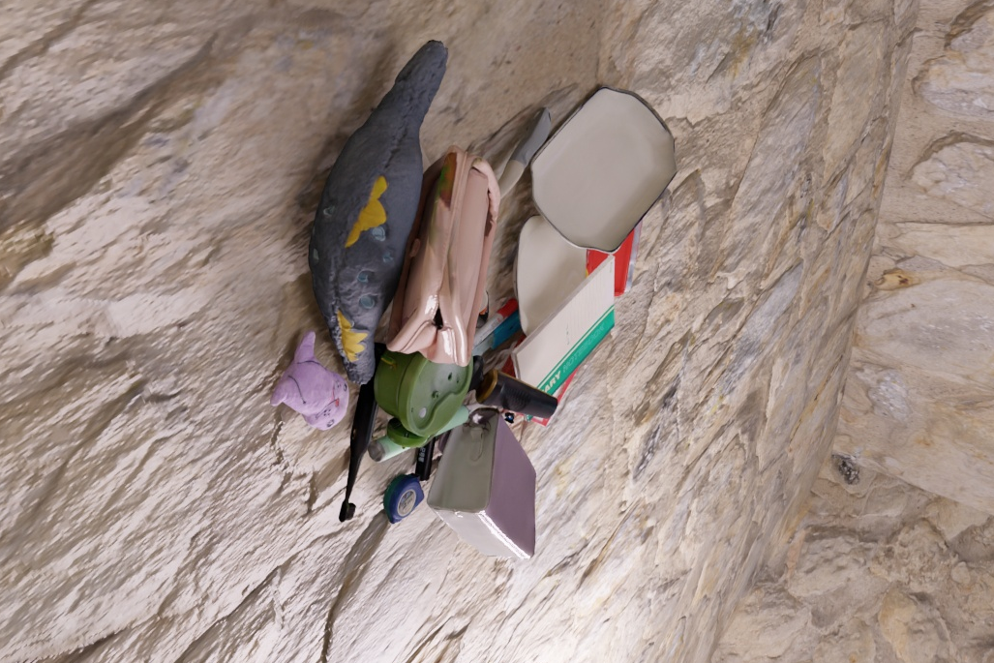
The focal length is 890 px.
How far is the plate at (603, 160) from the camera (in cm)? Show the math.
Edges: (653, 109), (554, 229)
Real size across the view ≈ 20.4 cm
Size in the image = √((653 − 554)² + (229 − 109)²) = 156 px
Distance = focal length × real size ÷ size in the image = 890 × 20.4 ÷ 156 = 116.4 cm
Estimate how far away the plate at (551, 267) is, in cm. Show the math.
Edges: (533, 216), (533, 330)
Real size across the view ≈ 15.2 cm
Size in the image = 330 − 216 = 114 px
Distance = focal length × real size ÷ size in the image = 890 × 15.2 ÷ 114 = 118.7 cm
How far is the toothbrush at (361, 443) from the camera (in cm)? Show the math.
Edges: (376, 343), (347, 520)
Real size across the view ≈ 19.9 cm
Size in the image = √((376 − 347)² + (520 − 343)²) = 179 px
Distance = focal length × real size ÷ size in the image = 890 × 19.9 ÷ 179 = 98.9 cm
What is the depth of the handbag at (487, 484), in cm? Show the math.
Edges: (488, 409), (489, 556)
Real size across the view ≈ 19.6 cm
Size in the image = √((489 − 488)² + (556 − 409)²) = 147 px
Distance = focal length × real size ÷ size in the image = 890 × 19.6 ÷ 147 = 118.7 cm
